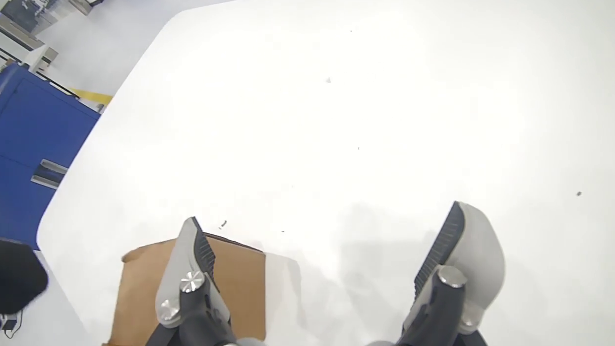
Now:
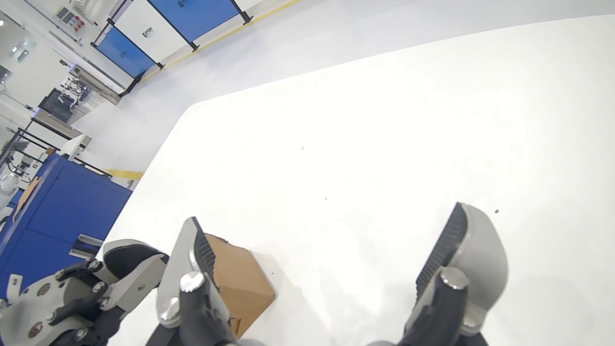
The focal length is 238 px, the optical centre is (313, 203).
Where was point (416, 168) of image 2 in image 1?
[481, 125]
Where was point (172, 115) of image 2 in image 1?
[151, 34]
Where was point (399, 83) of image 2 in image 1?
[464, 14]
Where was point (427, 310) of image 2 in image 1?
on the gripper
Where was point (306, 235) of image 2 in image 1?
[326, 191]
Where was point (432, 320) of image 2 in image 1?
on the gripper
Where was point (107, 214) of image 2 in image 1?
[73, 141]
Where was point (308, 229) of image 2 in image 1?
[330, 184]
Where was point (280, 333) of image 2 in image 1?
[287, 304]
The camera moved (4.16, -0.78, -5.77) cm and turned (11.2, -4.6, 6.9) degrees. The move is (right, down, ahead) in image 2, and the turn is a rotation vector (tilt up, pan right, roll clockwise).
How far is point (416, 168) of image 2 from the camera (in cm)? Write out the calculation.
Match in image 1: (481, 125)
Lens distortion: small
Corrected for the turn = (481, 125) rotated by (-11.2, 4.6, -6.9) degrees = (493, 150)
Parallax in x = 493 - 416 = 77 px
Pixels from centre = 493 - 313 = 180 px
Depth = (focal length * move right - pixels from centre * move ahead) / parallax = (238 * 4.16 - 180 * (-5.77)) / 77 = (990.08 - (-1038.6)) / 77 = 2028.68 / 77 = 26.3 cm
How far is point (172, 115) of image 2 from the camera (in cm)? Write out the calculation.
Match in image 1: (151, 34)
Lens distortion: too large to triangulate
Estimated depth ≈ 291.8 cm
